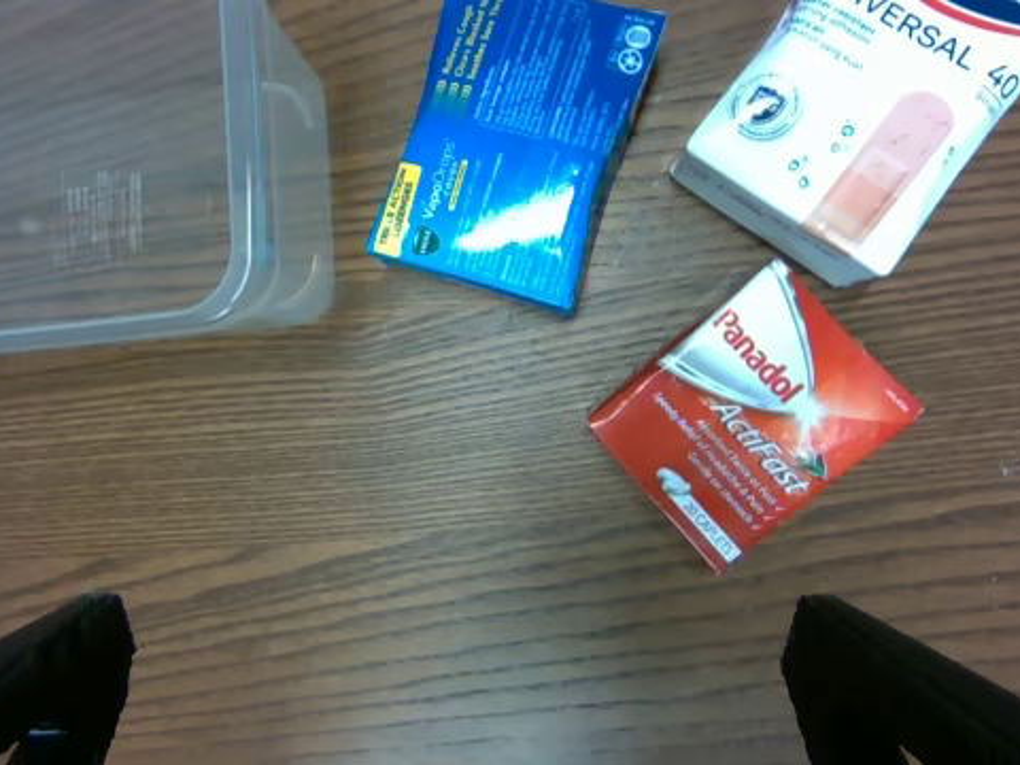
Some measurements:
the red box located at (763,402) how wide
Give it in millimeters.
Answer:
86mm
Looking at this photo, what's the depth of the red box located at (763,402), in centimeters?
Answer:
23.5cm
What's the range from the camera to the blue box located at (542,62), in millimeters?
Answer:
249mm
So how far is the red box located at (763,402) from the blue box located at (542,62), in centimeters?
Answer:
14.4cm
